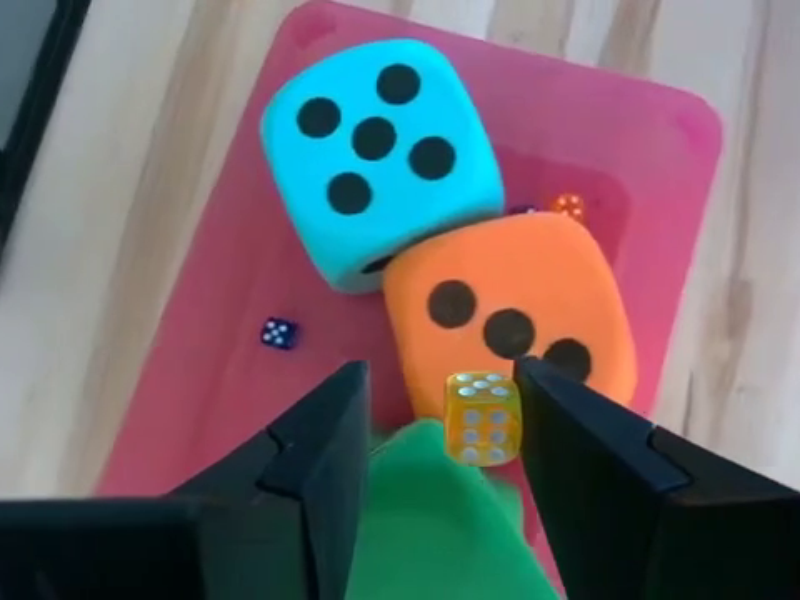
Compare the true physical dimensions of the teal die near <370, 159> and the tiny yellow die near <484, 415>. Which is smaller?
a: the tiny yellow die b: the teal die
a
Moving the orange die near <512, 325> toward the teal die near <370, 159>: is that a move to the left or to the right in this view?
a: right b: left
b
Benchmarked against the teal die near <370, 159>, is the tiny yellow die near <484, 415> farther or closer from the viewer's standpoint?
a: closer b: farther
a
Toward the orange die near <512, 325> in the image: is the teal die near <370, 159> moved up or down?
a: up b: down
b
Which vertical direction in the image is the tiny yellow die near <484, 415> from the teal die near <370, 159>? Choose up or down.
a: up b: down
b
